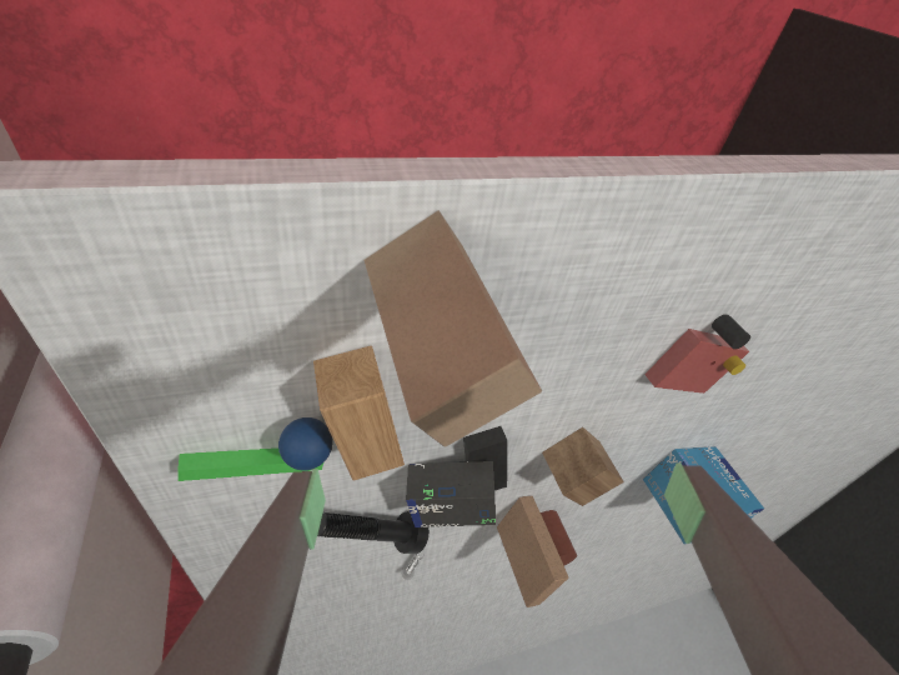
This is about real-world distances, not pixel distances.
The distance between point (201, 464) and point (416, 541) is 21.6 cm.
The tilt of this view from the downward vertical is 48 deg.
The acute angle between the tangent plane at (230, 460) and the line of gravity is 2 deg.
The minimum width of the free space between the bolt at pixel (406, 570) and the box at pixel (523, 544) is 9.2 cm.
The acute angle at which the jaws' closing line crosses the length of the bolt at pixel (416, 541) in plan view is 43 deg.
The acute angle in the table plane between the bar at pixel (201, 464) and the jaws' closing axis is 20 deg.
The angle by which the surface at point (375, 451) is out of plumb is 90 deg.
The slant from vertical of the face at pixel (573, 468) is 0 deg.
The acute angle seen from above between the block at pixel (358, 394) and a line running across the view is 86 deg.
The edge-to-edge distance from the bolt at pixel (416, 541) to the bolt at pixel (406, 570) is 7.3 cm.
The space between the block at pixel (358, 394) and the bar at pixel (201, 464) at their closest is 2.0 cm.
